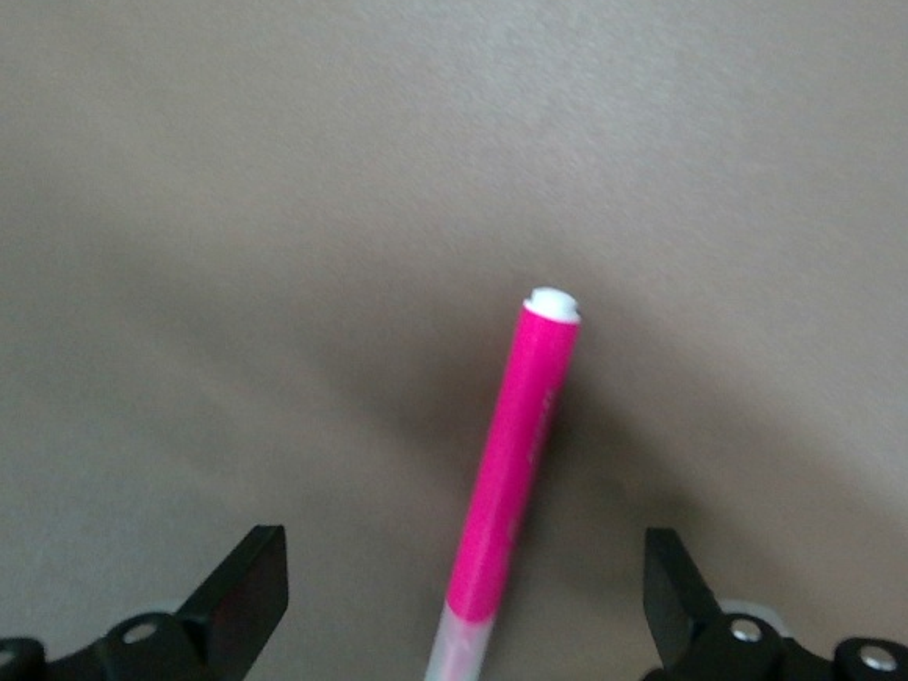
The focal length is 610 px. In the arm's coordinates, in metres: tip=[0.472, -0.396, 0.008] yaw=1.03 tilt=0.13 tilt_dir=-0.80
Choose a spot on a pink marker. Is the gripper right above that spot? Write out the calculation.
Pink marker: at (517, 479)
Spot straight below the gripper: (469, 529)
Gap right in the image ~ 0.013 m
Gap up in the image ~ 0.015 m
Image right, in the arm's axes = (cos(yaw), sin(yaw)) = (cos(1.03), sin(1.03)) = (0.515, 0.857)
Image up, in the arm's axes = (-sin(yaw), cos(yaw)) = (-0.857, 0.515)
Move = gap right * image right + gap up * image up = 0.013 * (0.515, 0.857) + 0.015 * (-0.857, 0.515) = (-0.006, 0.019) m
New position = tip + move = (0.472, -0.396) + (-0.006, 0.019) = (0.466, -0.377) m
Distance to move = sqrt((-0.006)**2 + 0.019**2) = 0.01992 m
Lined up (within 0.02 m)? 0.01992 < 0.02, so yes
